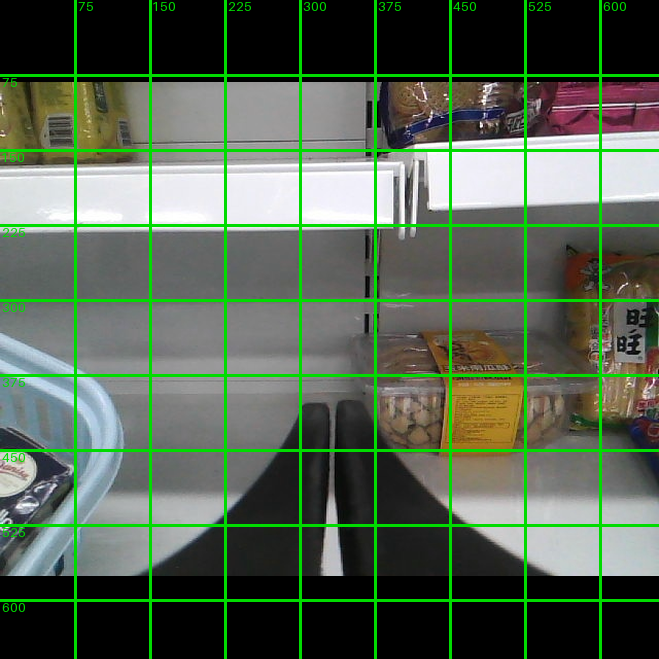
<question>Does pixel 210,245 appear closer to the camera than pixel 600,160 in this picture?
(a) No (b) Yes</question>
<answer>(a) No</answer>
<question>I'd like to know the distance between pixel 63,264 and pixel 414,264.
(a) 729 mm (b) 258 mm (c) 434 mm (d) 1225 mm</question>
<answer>(c) 434 mm</answer>
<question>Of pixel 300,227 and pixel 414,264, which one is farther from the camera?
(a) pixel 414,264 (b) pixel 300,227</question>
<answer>(a) pixel 414,264</answer>
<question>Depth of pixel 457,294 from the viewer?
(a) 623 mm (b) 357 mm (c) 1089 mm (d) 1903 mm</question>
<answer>(a) 623 mm</answer>
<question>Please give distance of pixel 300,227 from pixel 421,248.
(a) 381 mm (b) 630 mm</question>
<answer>(a) 381 mm</answer>
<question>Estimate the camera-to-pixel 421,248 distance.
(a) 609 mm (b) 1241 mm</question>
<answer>(a) 609 mm</answer>
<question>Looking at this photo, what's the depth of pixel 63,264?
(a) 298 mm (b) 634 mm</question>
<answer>(b) 634 mm</answer>
